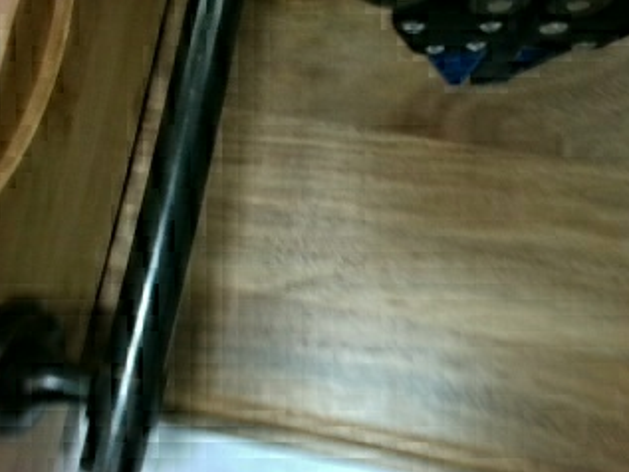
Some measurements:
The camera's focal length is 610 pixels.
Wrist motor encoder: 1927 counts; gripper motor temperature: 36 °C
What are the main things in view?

A wooden surface, a shiny black bar, and part of a black gripper with screws and blue tips

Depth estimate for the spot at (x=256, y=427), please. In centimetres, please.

28.2 cm

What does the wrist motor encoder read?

The wrist motor encoder reads 1927 counts.

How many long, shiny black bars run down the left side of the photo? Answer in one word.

One

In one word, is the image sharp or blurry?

Blurry

